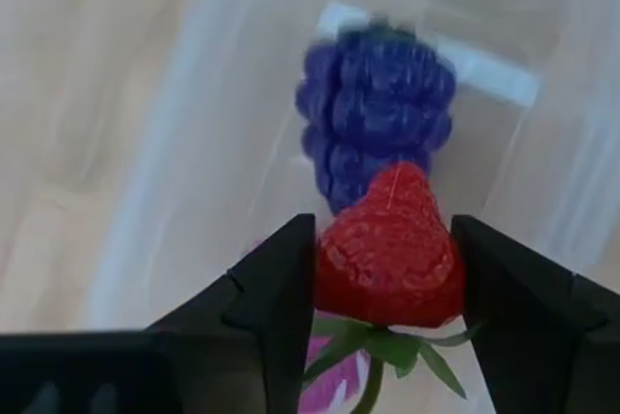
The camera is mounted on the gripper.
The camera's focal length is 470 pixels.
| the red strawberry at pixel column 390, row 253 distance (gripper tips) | 2.0 centimeters. |
